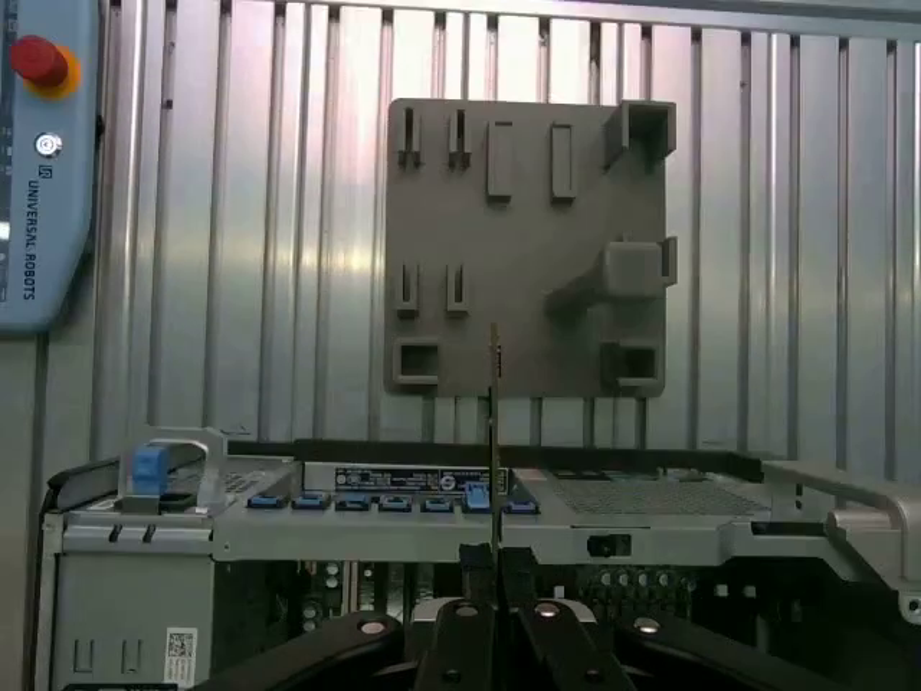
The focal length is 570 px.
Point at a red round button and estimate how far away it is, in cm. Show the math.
Position in the image: (36, 58)
Endpoints: (29, 82), (49, 42)
Size in pixels = √((49 − 29)² + (82 − 42)²) = 45 px
Real size ≈ 2.9 cm
Distance from the camera = focal length × real size ÷ size in pixels = 570 × 2.9 ÷ 45 = 36.7 cm
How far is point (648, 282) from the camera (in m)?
0.281
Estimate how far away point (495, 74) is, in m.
0.432
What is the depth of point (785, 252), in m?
0.437
